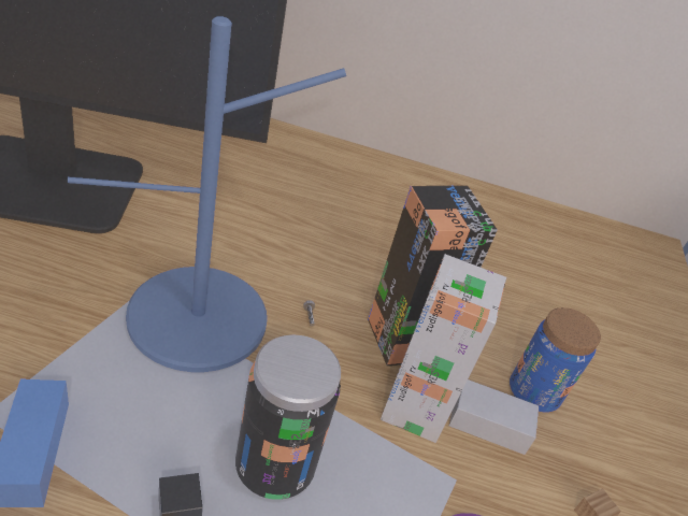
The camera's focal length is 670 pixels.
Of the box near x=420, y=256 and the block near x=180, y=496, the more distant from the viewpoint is the box.
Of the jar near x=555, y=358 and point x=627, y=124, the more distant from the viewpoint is point x=627, y=124.
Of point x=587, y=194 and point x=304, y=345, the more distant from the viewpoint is point x=587, y=194.
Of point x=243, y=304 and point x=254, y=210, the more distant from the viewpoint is point x=254, y=210.
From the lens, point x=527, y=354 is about 75 centimeters away.
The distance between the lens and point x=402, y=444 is 70 centimeters.
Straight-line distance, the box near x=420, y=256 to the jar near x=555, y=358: 19 centimeters.
